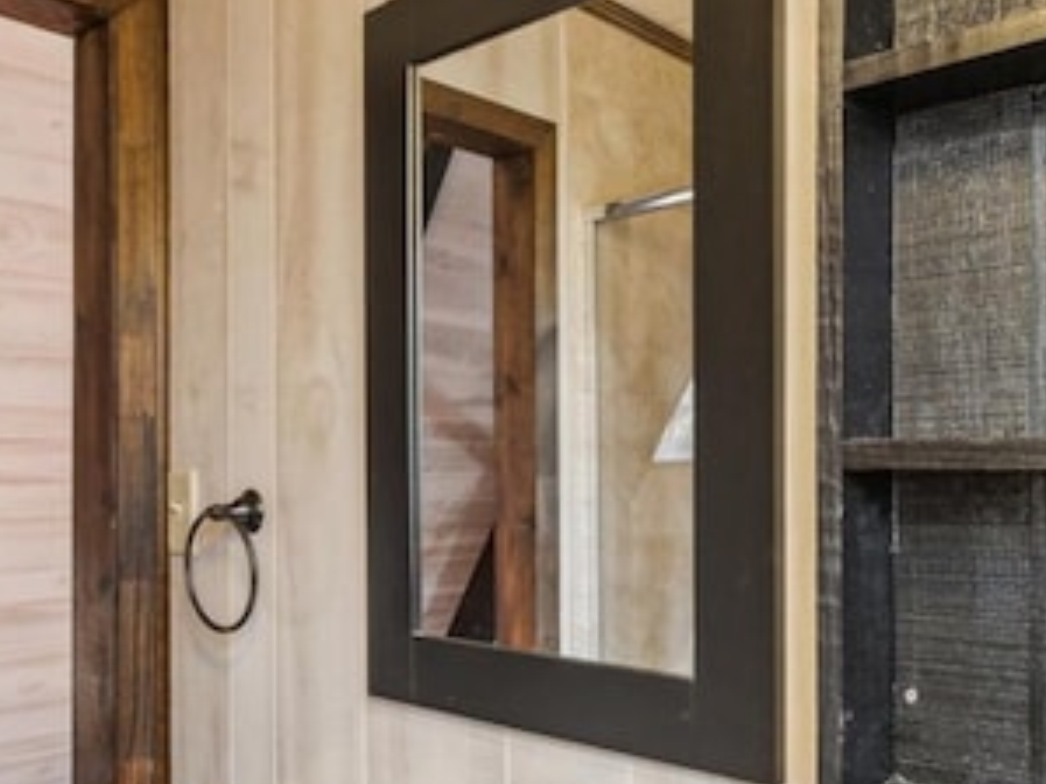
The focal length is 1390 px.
Find the depth of the metal towel ring. Roughly is fine. Spell it out.
=> One hundred seventy-two centimetres.
Is pixel (932,624) farther from the camera than pixel (596,295), or is it the other way around?
=> Pixel (596,295).
Pixel (120,337) — depth? Roughly is fine. Spell it out.
=> One hundred eighty-two centimetres.
how far away is pixel (292,152) from the camera in this shot
Roughly is fine. Spell it out.
=> One hundred sixty-three centimetres.
Roughly how far is the metal towel ring at (239,526) from pixel (292,152) in the actual scene? Roughly is fine. Spell it out.
=> Forty-five centimetres.
Measure how far pixel (596,295) and pixel (932,624) are from each other. Roughly is fine. Spell it out.
=> Forty-five centimetres.
